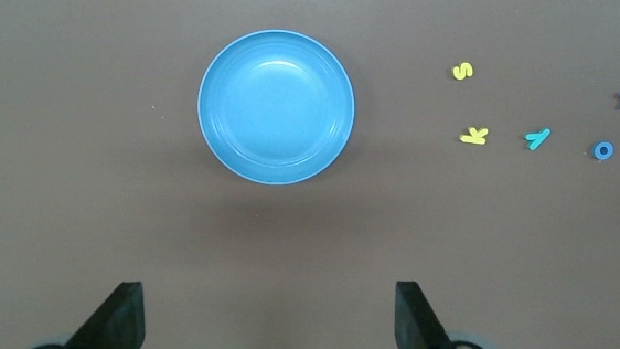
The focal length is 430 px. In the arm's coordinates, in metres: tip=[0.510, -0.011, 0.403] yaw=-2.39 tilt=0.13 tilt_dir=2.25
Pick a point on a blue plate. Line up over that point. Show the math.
Blue plate: at (276, 92)
Where the gripper would land: (292, 111)
Error right in the image ≈ -0.021 m
Error up in the image ≈ 0.025 m
Image right, in the arm's axes = (cos(yaw), sin(yaw)) = (cos(-2.39), sin(-2.39)) = (-0.731, -0.683)
Image up, in the arm's axes = (-sin(yaw), cos(yaw)) = (0.683, -0.731)
Move = error right × image right + error up × image up = -0.021 × (-0.731, -0.683) + 0.025 × (0.683, -0.731) = (0.032, -0.004) m
Goal = tip + move = (0.510, -0.011) + (0.032, -0.004) = (0.542, -0.015) m
Distance to move = √(0.032² + (-0.004)²) = 0.032 m
Already lined up (within 0.02 m)? 0.032 ≥ 0.02, so no
